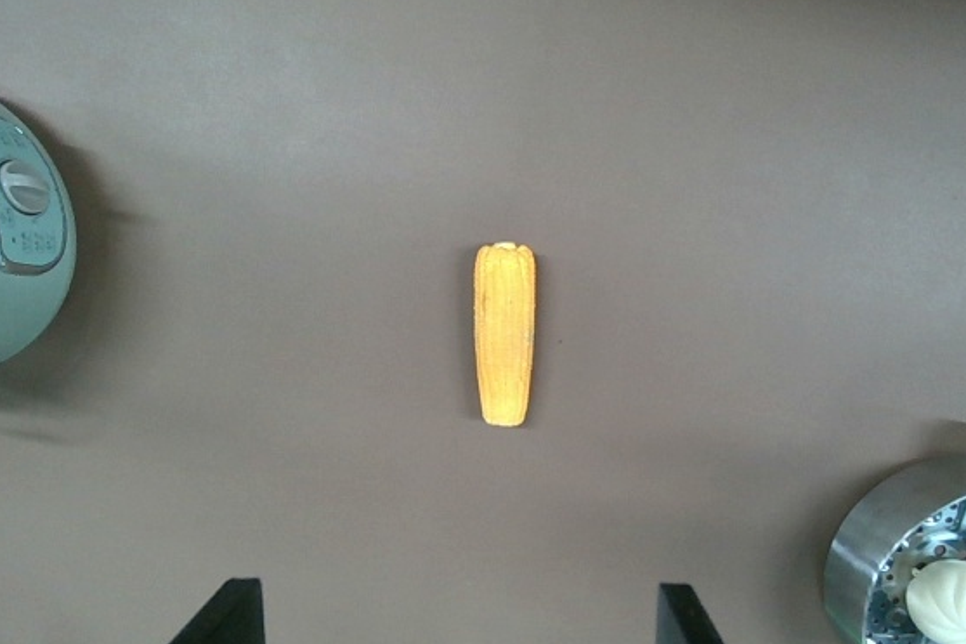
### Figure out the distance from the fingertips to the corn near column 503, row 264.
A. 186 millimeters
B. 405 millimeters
B

